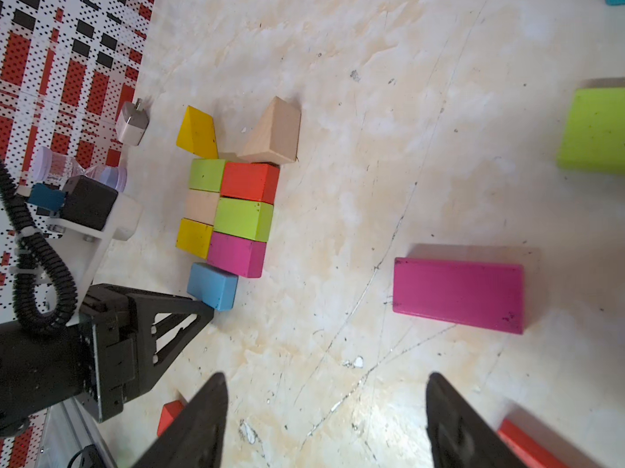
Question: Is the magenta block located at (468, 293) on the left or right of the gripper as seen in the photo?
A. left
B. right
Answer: B.

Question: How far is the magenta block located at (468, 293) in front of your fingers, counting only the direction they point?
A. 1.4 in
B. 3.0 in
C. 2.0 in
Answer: C.

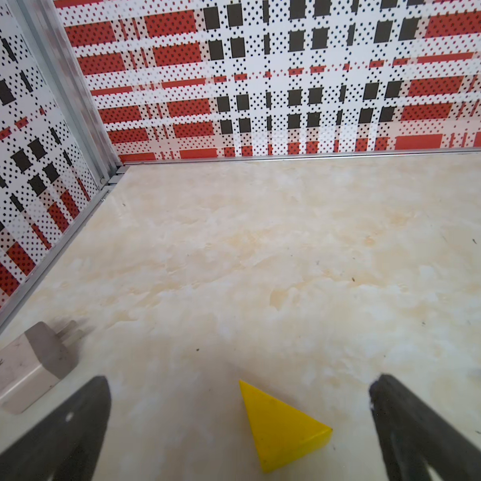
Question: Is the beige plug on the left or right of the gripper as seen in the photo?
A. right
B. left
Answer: B.

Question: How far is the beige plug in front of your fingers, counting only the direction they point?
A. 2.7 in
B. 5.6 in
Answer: A.

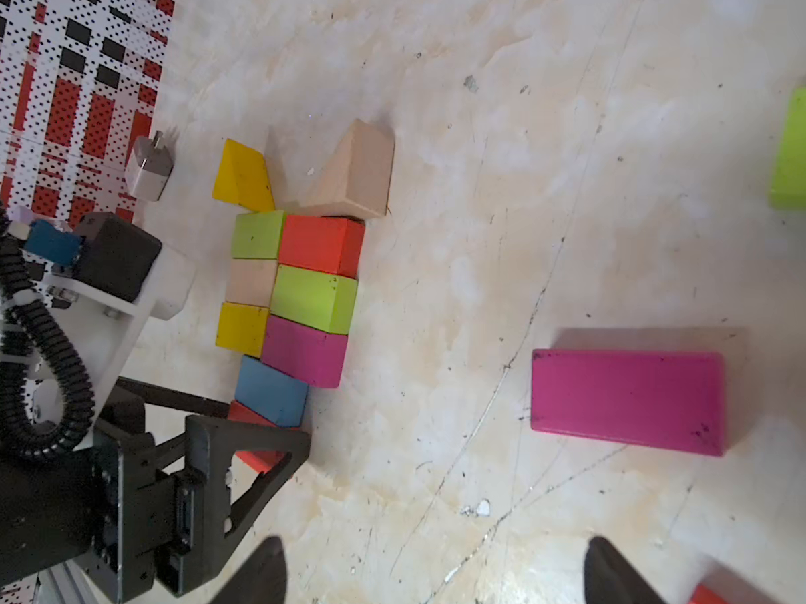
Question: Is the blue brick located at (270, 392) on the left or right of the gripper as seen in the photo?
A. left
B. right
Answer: A.

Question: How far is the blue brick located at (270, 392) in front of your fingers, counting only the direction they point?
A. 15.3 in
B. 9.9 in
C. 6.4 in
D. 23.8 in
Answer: C.

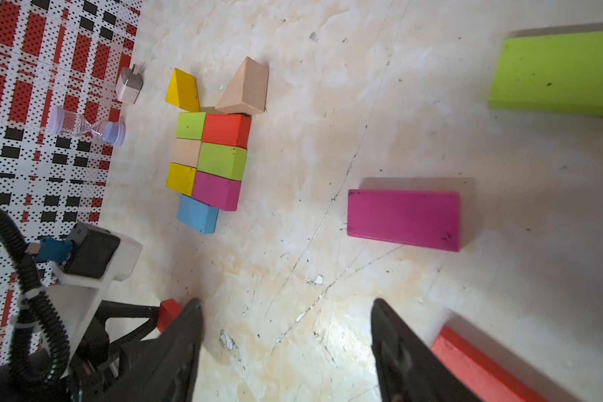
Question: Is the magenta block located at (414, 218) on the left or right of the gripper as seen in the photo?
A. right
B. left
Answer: A.

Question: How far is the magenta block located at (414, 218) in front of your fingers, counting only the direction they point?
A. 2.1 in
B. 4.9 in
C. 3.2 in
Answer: A.

